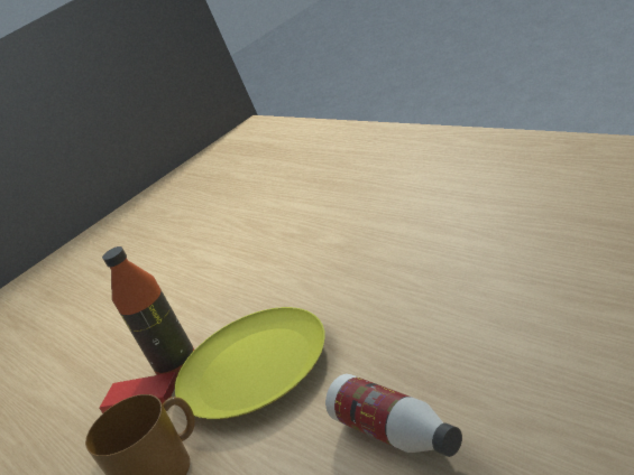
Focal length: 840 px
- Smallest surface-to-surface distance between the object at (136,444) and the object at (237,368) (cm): 1.5 cm
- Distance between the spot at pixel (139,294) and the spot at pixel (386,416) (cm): 40.4 cm
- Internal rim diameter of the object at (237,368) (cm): 21.1 cm
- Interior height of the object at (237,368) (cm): 1.5 cm
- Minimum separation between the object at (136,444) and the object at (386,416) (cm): 17.7 cm
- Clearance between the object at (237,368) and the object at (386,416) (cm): 8.5 cm
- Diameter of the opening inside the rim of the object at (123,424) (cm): 9.5 cm
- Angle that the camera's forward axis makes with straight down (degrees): 63°
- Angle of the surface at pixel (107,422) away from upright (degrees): 1°
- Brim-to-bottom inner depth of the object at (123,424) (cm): 8.3 cm
